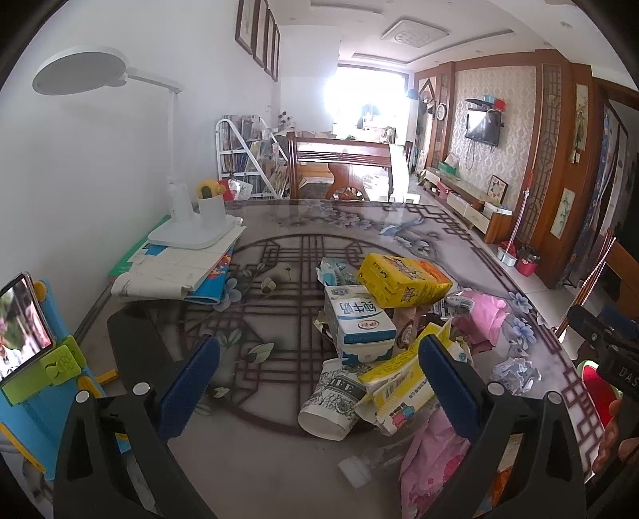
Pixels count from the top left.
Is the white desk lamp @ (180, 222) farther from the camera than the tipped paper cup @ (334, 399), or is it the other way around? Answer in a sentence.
Of the white desk lamp @ (180, 222) and the tipped paper cup @ (334, 399), the one sitting further away is the white desk lamp.
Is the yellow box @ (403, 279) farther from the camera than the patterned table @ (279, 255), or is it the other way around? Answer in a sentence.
Of the yellow box @ (403, 279) and the patterned table @ (279, 255), the one sitting further away is the patterned table.
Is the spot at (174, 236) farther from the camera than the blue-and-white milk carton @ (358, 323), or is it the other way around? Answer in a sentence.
Of the spot at (174, 236) and the blue-and-white milk carton @ (358, 323), the one sitting further away is the spot at (174, 236).
